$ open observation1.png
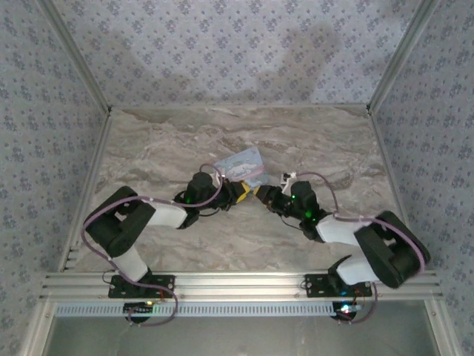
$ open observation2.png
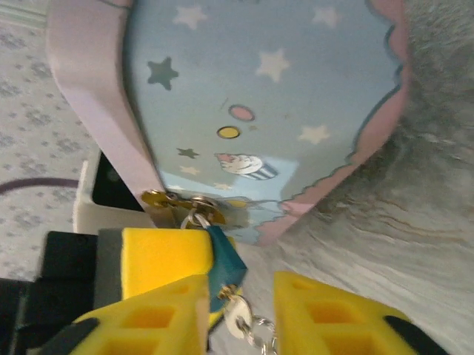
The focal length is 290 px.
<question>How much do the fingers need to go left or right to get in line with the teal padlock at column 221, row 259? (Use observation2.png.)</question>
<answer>Best guess: 0.7 cm left.</answer>
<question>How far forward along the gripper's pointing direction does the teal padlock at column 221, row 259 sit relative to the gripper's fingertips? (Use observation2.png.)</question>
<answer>The teal padlock at column 221, row 259: 1.6 cm.</answer>
